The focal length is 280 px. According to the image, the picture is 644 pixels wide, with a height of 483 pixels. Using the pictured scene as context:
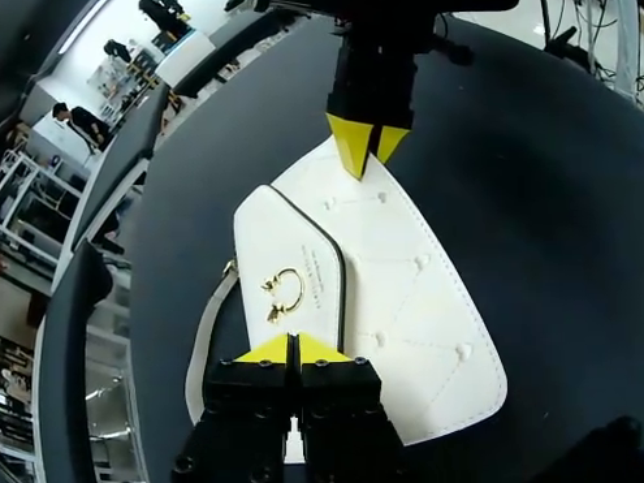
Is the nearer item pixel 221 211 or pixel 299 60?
pixel 221 211

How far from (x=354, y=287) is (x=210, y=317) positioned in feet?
0.581

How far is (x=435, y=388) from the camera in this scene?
3.86 inches

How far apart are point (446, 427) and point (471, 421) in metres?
0.011

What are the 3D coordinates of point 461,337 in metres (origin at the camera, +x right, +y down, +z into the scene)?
(0.060, 0.041, 0.102)

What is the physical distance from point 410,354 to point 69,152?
5.259m

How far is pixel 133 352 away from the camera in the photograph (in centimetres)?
31.0

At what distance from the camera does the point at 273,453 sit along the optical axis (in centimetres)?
5.4

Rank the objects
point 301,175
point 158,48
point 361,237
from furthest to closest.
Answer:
point 158,48 → point 301,175 → point 361,237

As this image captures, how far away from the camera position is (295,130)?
0.336 meters

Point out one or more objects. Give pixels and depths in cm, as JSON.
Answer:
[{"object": "gold clasp", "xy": [281, 293], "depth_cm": 15.6}, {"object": "shared white leather flap bag", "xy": [396, 307], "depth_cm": 12.7}, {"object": "strap", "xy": [204, 346], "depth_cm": 24.3}]

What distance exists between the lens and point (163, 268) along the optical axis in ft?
1.159

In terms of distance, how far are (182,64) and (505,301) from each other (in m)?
1.610

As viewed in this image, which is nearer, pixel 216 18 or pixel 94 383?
pixel 94 383

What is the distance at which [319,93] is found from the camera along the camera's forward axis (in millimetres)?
355

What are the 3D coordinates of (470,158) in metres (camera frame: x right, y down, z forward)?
(0.127, -0.069, 0.201)

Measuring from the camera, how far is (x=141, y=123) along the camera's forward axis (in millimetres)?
1215

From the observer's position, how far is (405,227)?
0.474 feet
